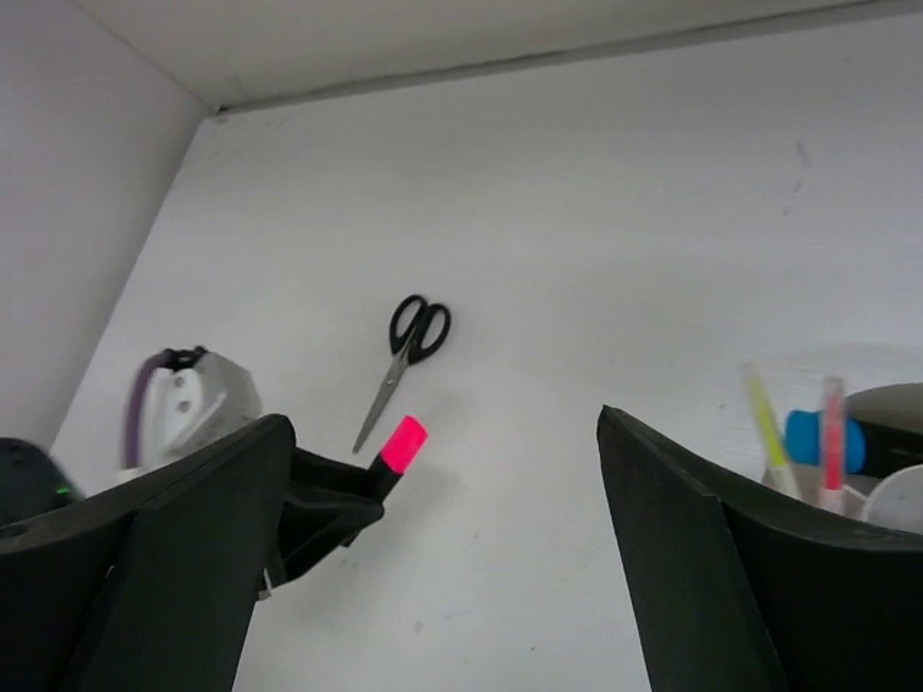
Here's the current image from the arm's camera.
> If the marker at pixel <395, 457> stays put and the blue cap at pixel <802, 424> is nudged sideways toward it, is the blue cap at pixel <802, 424> nudged right or left?
Left.
> If the scissors at pixel <408, 349> and the blue cap at pixel <802, 424> swapped places, would the scissors at pixel <408, 349> end up farther right in the picture?
Yes.
> If the gripper's shell got scuffed by the scissors at pixel <408, 349>, which side, left or right in the camera's view, would the scuff most likely be on?
Left.
> If the blue cap at pixel <802, 424> and the scissors at pixel <408, 349> swapped places, would the blue cap at pixel <802, 424> end up closer to the camera than it is now?
No.
